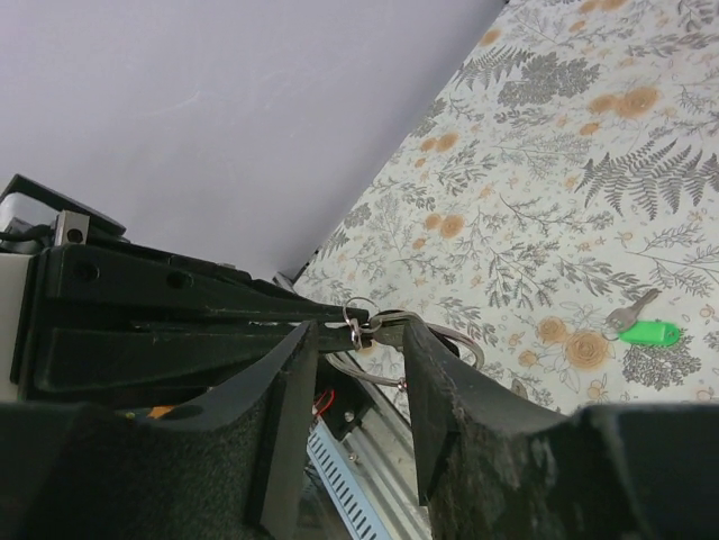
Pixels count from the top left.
[INFO] depth gap the spot at pixel (314, 474) vs the green tag at (651, 333): 18.3 centimetres.
[INFO] depth gap the spot at pixel (540, 176) vs the spot at pixel (685, 397): 20.8 centimetres.
[INFO] depth gap the spot at pixel (284, 120) vs the spot at pixel (174, 25): 12.8 centimetres.
[INFO] depth gap the spot at pixel (669, 279) vs the spot at pixel (303, 361): 28.5 centimetres.
